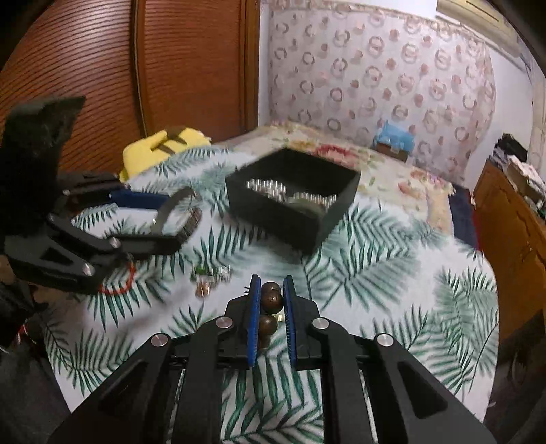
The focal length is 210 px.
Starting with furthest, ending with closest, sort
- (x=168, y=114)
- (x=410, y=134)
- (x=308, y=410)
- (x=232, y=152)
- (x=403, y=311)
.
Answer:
(x=410, y=134)
(x=168, y=114)
(x=232, y=152)
(x=403, y=311)
(x=308, y=410)

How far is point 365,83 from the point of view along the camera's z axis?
1439 mm

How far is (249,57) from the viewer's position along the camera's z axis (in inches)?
40.20

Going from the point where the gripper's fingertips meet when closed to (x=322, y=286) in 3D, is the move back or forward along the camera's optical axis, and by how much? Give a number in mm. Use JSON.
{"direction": "forward", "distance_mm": 72}

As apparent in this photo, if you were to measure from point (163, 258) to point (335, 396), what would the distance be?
0.756 ft

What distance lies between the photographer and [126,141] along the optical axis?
0.711m

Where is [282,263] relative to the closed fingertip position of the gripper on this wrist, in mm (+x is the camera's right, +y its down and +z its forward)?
(10, -2, 92)

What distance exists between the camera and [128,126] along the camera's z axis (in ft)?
2.253

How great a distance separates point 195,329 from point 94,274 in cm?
10.9

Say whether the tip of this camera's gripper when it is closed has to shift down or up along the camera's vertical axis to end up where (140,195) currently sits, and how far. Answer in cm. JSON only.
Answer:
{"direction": "up", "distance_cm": 6.8}

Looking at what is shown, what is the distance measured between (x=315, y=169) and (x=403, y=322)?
23.4 cm

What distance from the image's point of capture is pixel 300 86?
1765 mm

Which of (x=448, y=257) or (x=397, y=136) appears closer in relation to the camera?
(x=448, y=257)

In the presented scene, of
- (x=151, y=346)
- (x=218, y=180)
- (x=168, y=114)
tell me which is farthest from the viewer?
(x=168, y=114)

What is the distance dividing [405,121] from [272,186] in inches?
76.87

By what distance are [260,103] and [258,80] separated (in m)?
0.288

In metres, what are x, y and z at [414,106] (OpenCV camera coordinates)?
(1.281, -1.121, 1.321)

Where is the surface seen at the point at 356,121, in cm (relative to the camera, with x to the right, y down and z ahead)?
(81.6, -105.4, 173.0)

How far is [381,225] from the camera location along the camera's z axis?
0.264m

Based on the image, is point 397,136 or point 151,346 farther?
point 397,136

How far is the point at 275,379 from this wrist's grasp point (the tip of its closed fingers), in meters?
0.082

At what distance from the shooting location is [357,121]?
67.63 inches

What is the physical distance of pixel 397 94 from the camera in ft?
4.411

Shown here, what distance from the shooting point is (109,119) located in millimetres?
584

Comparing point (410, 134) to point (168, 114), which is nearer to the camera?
point (168, 114)

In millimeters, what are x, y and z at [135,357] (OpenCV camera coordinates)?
(-47, 44, 52)

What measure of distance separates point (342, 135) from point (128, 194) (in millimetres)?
2137
